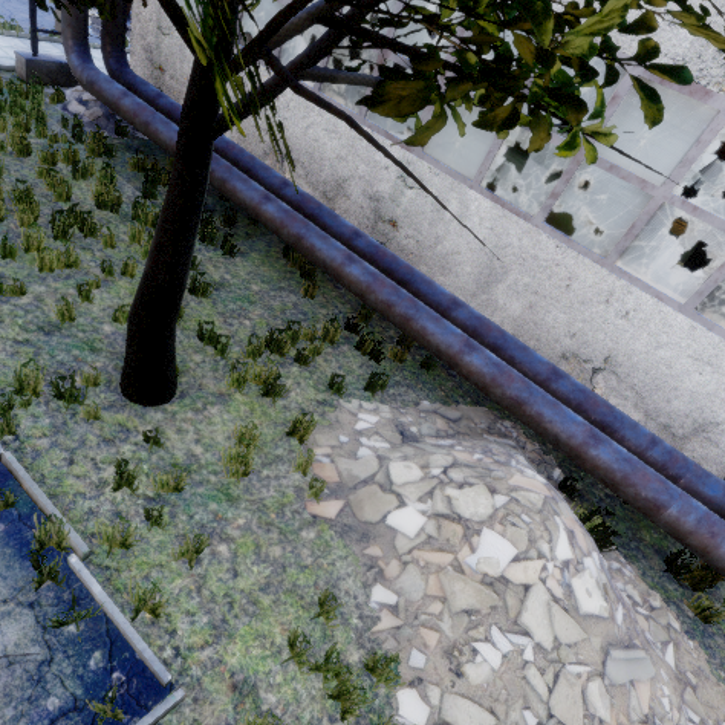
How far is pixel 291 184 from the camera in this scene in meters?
10.3

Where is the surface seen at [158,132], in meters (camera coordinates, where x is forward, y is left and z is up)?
(10.36, 4.39, 4.90)

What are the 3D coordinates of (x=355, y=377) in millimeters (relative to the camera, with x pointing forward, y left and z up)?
(8321, 148, -260)

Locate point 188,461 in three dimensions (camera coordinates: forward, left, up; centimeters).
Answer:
(579, 215, -122)

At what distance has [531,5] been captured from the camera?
2.74 metres

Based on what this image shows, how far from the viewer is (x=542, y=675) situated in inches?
199

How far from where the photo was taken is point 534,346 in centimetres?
942

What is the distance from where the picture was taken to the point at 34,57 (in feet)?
41.0

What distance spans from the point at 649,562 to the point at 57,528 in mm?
7984

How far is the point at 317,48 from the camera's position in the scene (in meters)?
4.30

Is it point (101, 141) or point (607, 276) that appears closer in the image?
point (607, 276)

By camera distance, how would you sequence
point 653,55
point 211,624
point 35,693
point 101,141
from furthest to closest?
point 101,141 → point 211,624 → point 35,693 → point 653,55

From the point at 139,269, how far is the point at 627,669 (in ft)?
29.4

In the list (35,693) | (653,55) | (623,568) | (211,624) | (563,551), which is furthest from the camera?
(623,568)

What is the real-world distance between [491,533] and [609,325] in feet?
15.4

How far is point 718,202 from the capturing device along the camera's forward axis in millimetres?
15873

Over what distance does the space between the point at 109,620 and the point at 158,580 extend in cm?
55

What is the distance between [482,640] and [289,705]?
81.6 inches

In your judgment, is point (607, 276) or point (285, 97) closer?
point (607, 276)

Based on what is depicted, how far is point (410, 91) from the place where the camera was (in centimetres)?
265

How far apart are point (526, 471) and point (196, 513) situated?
431 cm

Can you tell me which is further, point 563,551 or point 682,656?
point 682,656

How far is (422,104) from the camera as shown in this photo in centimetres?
260
